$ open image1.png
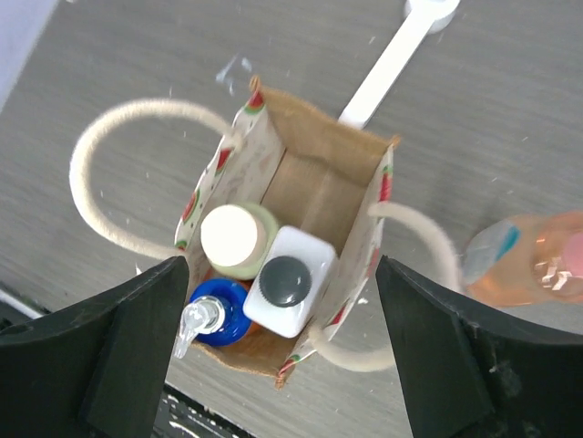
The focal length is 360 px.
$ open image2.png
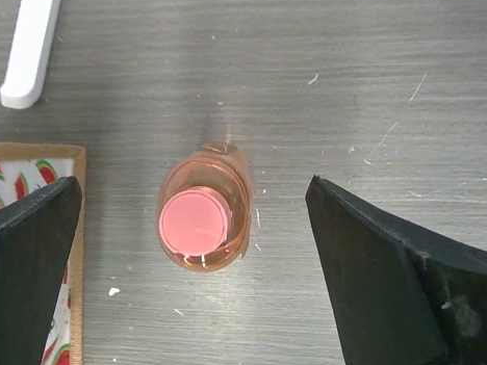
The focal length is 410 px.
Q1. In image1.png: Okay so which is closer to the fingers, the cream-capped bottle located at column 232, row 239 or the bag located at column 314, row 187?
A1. the cream-capped bottle

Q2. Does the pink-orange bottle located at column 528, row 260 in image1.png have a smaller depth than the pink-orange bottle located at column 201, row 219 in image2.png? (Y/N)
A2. N

